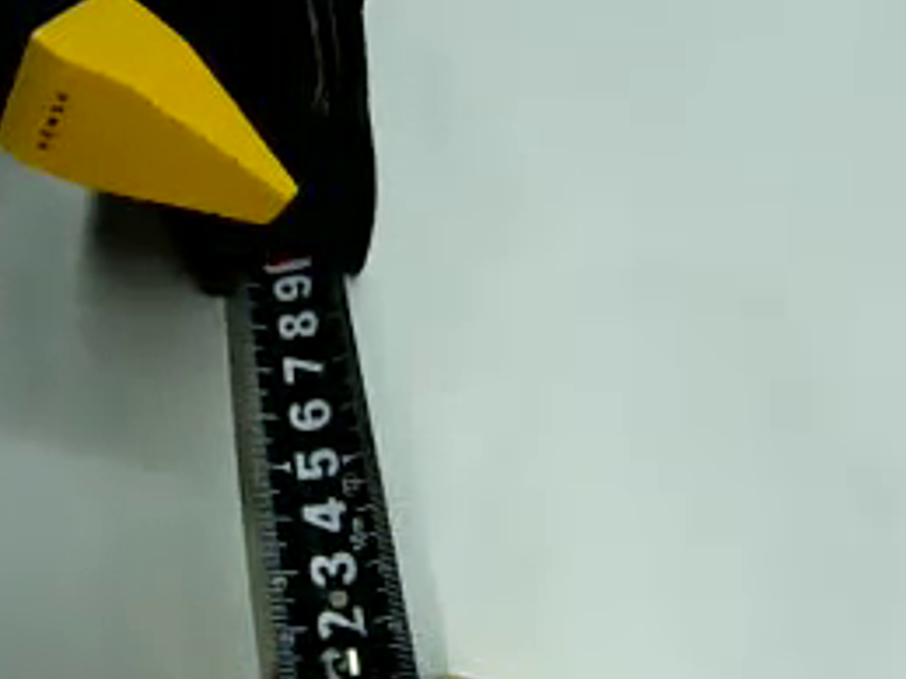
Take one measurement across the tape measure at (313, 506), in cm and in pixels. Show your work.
Physical span ~ 2.2 cm
Edges: (251, 518), (382, 493)
Apparent span = sqrt((382 - 251)**2 + (518 - 493)**2) = 133 px
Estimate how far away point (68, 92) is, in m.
0.108
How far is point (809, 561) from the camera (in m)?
0.131
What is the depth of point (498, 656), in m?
0.127
